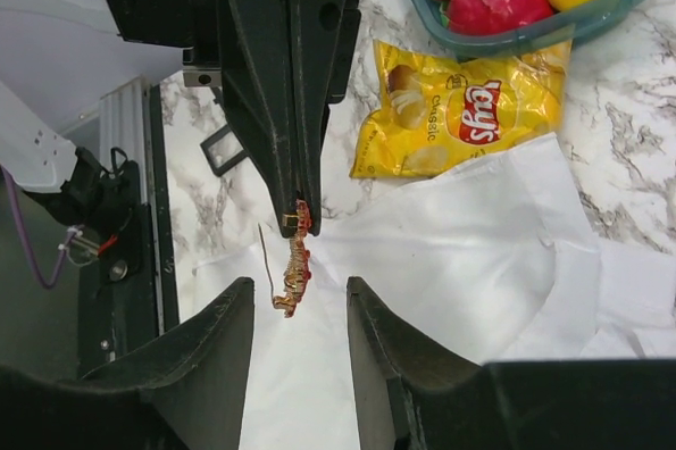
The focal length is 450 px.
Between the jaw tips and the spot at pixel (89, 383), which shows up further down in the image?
The spot at pixel (89, 383).
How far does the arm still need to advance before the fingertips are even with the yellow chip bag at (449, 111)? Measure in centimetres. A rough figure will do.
About 33 cm.
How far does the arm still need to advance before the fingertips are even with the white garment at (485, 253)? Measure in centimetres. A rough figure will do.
About 18 cm.
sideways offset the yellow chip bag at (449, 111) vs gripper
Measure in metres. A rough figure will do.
0.15 m to the right.
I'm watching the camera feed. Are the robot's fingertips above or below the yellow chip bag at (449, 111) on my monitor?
Below.
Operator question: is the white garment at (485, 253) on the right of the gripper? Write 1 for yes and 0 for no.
1
